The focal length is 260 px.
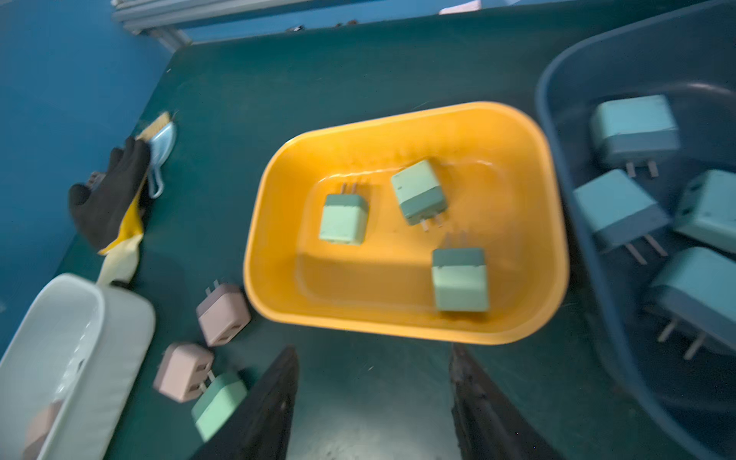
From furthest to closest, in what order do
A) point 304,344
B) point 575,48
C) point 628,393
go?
point 304,344
point 575,48
point 628,393

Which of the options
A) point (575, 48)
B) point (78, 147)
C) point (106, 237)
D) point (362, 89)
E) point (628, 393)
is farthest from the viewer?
point (78, 147)

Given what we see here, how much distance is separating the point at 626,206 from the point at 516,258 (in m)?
0.078

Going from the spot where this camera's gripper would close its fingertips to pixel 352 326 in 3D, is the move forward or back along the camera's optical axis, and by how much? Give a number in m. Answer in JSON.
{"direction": "forward", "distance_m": 0.088}

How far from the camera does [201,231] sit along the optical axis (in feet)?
1.179

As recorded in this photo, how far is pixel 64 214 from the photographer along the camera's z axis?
0.466m

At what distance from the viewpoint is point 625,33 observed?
0.613ft

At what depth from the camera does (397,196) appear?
0.245 meters

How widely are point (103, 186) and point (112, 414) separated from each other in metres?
0.306

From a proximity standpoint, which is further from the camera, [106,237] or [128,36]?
[128,36]

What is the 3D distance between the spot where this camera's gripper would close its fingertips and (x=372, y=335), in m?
0.153

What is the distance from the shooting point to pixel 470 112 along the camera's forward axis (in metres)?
0.208

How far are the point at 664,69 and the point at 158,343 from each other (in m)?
0.577

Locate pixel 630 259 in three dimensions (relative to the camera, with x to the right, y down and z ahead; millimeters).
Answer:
(196, 29, 191)

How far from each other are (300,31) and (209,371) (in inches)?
18.66

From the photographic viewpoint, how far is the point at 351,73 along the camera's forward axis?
35.8 cm

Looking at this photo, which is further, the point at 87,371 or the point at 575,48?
the point at 87,371

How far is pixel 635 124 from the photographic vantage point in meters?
0.197

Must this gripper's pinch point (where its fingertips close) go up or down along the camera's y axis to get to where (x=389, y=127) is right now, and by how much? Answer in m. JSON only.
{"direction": "up", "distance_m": 0.127}

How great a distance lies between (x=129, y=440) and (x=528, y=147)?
0.495 metres

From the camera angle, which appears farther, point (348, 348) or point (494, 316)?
point (348, 348)

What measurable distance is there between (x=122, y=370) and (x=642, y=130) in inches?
21.52

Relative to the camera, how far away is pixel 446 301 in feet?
0.669

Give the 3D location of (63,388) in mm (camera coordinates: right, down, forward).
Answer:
(-408, 214, 347)

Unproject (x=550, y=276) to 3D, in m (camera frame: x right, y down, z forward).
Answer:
(0.116, 0.035, 0.164)

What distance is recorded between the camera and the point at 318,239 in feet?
0.943

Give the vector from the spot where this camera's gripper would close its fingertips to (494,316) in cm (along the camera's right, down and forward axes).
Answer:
(9.5, 2.1, 10.9)
